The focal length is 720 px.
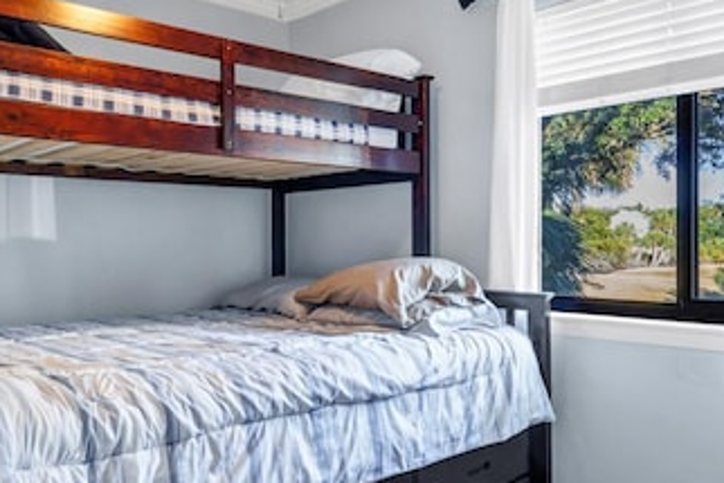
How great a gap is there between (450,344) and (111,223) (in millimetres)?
1700

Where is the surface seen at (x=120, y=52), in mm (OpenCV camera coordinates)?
(-1106, -856, 3221)

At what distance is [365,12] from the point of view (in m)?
3.56

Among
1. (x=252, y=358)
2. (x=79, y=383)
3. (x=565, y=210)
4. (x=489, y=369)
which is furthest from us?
(x=565, y=210)

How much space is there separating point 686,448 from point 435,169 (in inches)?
58.0

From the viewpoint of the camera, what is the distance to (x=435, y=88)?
3.22 m

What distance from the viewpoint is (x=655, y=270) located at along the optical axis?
8.76 feet

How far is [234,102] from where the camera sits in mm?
2342

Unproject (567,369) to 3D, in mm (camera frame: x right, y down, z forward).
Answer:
(770, 490, 2765)

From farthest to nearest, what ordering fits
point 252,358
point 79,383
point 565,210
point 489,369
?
point 565,210 > point 489,369 > point 252,358 > point 79,383

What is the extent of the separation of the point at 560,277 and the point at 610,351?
1.29 ft

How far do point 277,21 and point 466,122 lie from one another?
1.44 metres

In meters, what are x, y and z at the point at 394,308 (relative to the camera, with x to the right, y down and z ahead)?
(0.11, 0.24, 2.48)

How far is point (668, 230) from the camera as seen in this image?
8.67ft

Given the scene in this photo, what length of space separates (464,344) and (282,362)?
28.8 inches

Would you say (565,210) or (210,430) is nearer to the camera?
(210,430)

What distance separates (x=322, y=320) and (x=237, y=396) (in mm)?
1057

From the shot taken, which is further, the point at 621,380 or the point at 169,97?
the point at 621,380

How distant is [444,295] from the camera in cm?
262

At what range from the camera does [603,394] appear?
2664mm

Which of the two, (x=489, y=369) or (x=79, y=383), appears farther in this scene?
(x=489, y=369)

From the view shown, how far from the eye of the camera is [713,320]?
246cm

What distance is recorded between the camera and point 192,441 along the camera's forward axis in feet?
5.14
